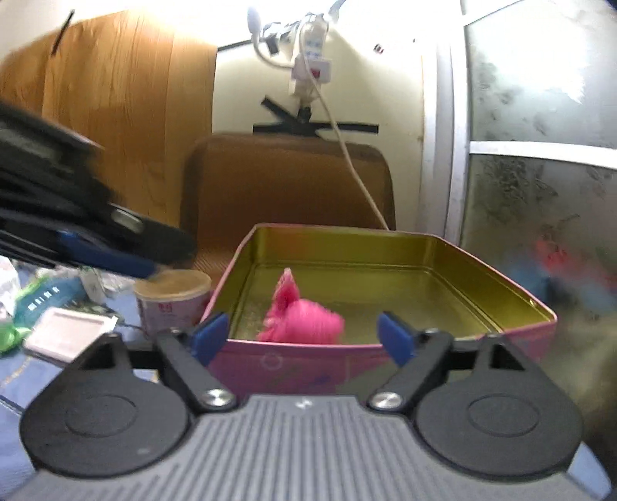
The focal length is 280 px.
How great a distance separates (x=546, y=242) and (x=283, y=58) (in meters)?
0.511

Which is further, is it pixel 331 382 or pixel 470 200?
pixel 470 200

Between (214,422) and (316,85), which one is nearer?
(214,422)

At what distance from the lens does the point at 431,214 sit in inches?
20.47

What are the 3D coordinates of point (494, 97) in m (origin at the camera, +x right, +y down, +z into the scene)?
(0.319, -0.247, 0.348)

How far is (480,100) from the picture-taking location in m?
0.386

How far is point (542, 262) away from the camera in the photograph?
28.7 cm

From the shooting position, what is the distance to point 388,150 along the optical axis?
50.9 cm

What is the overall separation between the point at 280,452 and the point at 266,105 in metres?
0.504

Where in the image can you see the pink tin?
(385, 357)

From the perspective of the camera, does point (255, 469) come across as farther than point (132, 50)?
No

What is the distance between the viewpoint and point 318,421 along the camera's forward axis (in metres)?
0.049

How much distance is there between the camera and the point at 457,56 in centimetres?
40.3

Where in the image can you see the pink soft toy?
(299, 318)

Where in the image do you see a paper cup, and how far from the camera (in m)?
(174, 302), 0.236 m

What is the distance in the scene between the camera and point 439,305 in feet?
1.164

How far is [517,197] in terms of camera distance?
0.332 m

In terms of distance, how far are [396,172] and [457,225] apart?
156 millimetres

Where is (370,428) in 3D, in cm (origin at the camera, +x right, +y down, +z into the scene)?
(1.3, 3.5, 4.6)

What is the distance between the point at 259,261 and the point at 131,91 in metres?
0.397
